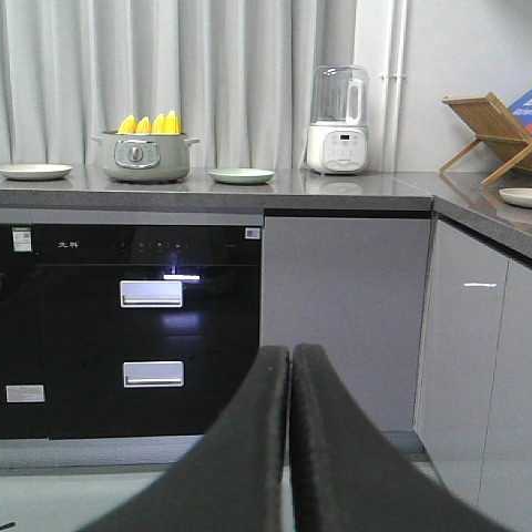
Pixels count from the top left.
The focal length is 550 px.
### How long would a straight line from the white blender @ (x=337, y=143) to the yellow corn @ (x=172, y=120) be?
55.5 centimeters.

